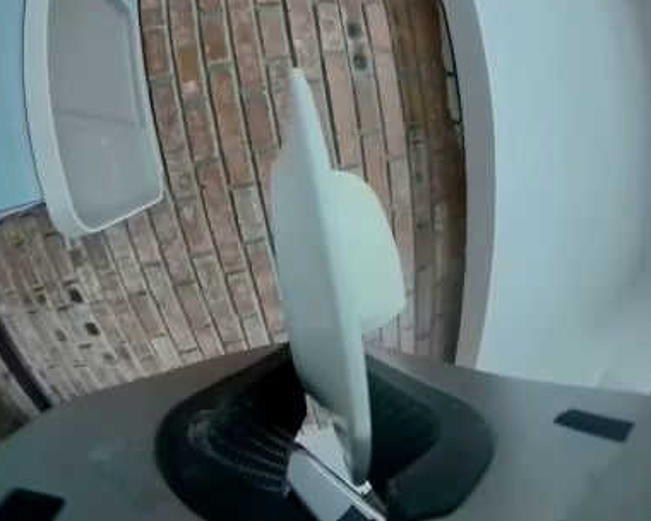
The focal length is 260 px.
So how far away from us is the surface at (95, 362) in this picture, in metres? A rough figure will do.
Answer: About 0.55 m.
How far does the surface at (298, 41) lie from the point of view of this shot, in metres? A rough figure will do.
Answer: About 0.41 m.
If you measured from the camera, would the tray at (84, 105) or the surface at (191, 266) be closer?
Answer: The tray at (84, 105).
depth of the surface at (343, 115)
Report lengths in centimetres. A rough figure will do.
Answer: About 50 cm.
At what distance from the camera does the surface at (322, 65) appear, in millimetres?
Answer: About 443 mm.
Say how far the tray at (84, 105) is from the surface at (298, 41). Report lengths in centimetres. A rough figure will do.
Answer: About 42 cm.
